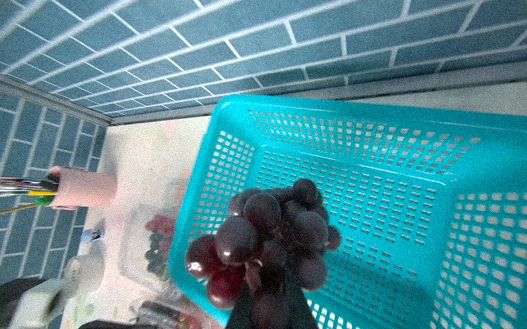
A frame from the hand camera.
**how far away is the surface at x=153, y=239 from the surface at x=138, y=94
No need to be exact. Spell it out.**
Thirty-four centimetres

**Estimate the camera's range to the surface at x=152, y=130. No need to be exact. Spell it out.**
Fifty-two centimetres

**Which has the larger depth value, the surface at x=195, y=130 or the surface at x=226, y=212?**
The surface at x=195, y=130

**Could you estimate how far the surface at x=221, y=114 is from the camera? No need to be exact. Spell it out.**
Twenty-eight centimetres

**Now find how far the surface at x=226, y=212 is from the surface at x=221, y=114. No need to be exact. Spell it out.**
Fifteen centimetres

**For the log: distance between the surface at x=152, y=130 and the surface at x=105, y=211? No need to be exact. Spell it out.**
Twenty-six centimetres

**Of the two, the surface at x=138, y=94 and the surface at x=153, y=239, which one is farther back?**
The surface at x=138, y=94

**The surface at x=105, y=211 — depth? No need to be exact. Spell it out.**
Fifty-four centimetres

